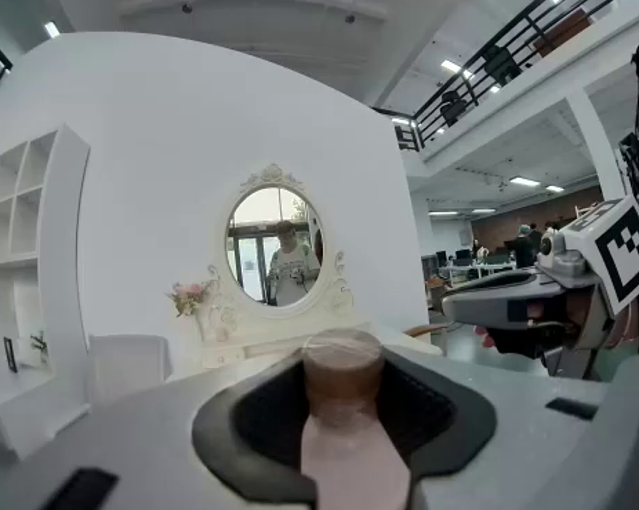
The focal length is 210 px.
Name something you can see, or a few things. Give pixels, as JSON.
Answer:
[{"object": "small bottle", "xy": [340, 437]}]

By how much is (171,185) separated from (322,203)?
2.441 ft

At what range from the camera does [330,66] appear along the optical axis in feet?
11.058

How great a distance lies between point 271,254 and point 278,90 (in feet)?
3.266

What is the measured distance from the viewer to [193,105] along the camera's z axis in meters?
0.916

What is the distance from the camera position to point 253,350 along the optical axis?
2.553ft

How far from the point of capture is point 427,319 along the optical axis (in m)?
1.152

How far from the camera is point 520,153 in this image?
2.441 metres

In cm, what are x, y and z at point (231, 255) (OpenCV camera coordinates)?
(-40.3, 0.5, 92.1)

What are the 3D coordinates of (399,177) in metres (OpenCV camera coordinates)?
(0.505, -0.497, 1.213)

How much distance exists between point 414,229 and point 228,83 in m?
1.446

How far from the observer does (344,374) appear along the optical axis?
73mm

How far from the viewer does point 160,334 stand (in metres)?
0.808

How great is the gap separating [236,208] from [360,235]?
63.1 cm

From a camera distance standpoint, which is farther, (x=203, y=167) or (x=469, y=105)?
(x=469, y=105)

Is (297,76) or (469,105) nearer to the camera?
(297,76)

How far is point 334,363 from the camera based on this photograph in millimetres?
74

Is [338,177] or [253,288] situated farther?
[338,177]
